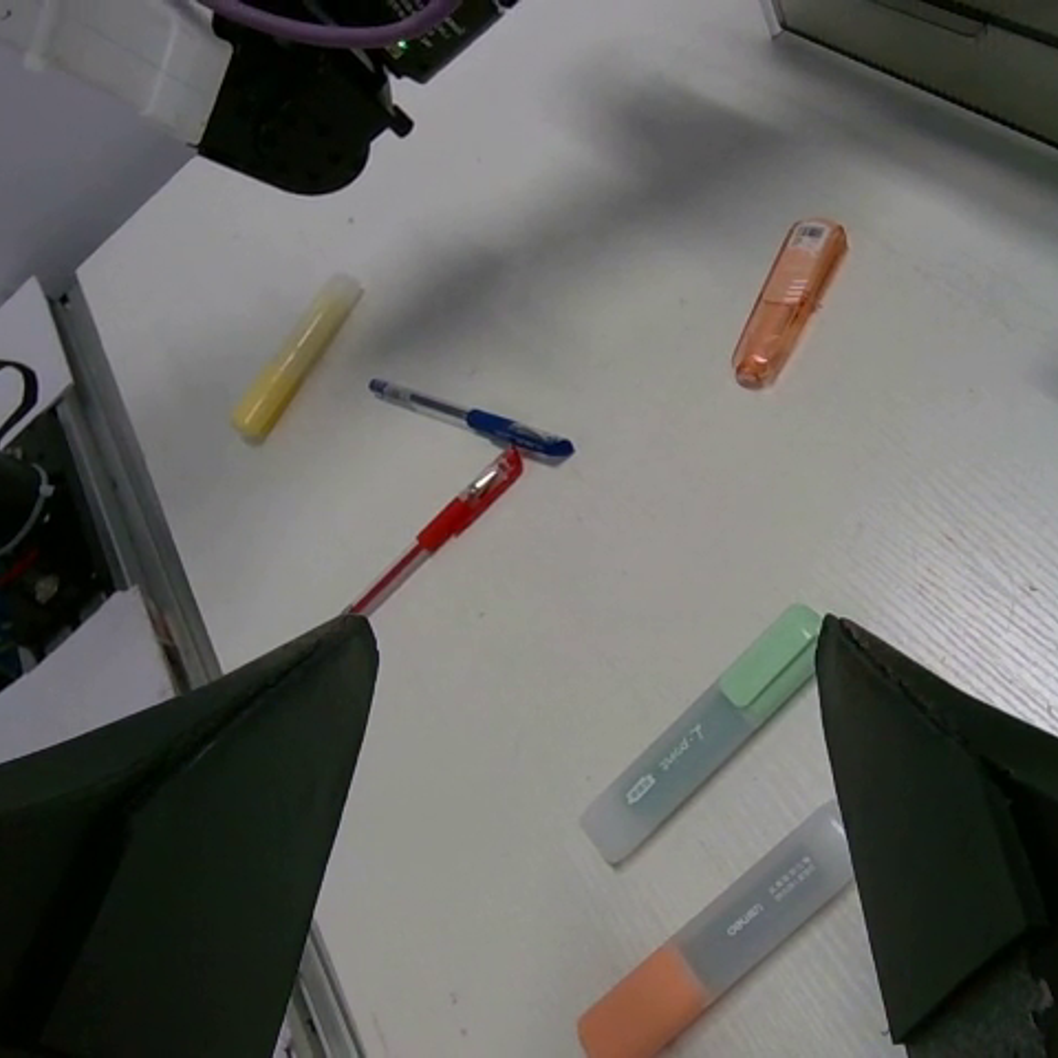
What's the span of the green highlighter at (774, 666) along its longest direction, in centimetres? Return JSON.

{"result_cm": 11.7}

From this photo, how wide is the green highlighter at (774, 666), in centimetres? Return JSON.

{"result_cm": 2.3}

how far is it the orange highlighter at (814, 247) to the green highlighter at (774, 666)
In centimetres, please. Return JSON.

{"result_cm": 19.6}

Give me the range from the camera to the orange highlighter at (814, 247). In centimetres, please. Return JSON.

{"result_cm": 38.9}

Estimate the distance from the camera to the green highlighter at (774, 666). In centimetres, please. Return JSON.

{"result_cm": 31.2}

